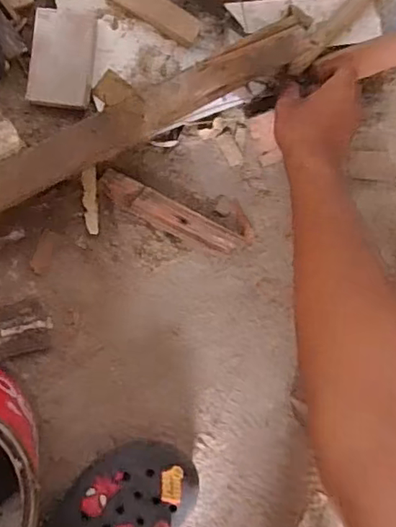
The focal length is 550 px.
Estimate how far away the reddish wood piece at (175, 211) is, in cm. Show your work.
Edge pixels: (105, 192), (251, 230)
Actual span ≈ 15.8 cm
Span in pixels = √((251 − 105)² + (230 − 192)²) = 151 px
Distance from the camera = focal length × actual span ÷ span in pixels = 550 × 15.8 ÷ 151 = 57.5 cm
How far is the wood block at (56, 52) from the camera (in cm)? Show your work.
Edge pixels: (68, 10), (56, 107)
Actual span ≈ 10.1 cm
Span in pixels = √((68 − 56)² + (107 − 10)²) = 98 px
Distance from the camera = focal length × actual span ÷ span in pixels = 550 × 10.1 ÷ 98 = 56.7 cm
